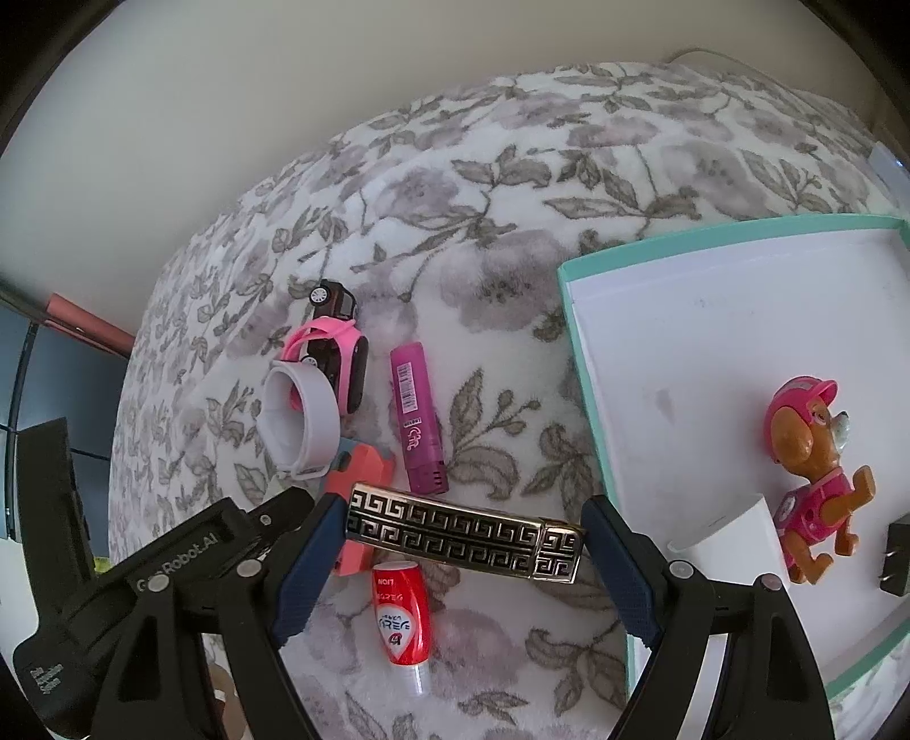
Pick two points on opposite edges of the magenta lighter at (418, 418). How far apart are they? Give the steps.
Real size ≈ 1.9 cm
Opposite edges: (399, 422), (436, 416)
Size in the image = √((436 − 399)² + (422 − 416)²) = 37 px
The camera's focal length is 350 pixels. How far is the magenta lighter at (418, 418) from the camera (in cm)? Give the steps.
Distance = focal length × real size ÷ size in the image = 350 × 1.9 ÷ 37 = 18.0 cm
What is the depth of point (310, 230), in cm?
27.2
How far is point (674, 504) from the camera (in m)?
0.122
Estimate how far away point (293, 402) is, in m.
0.185
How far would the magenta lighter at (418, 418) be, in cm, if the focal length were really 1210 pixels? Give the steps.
Distance = focal length × real size ÷ size in the image = 1210 × 1.9 ÷ 37 = 62.1 cm
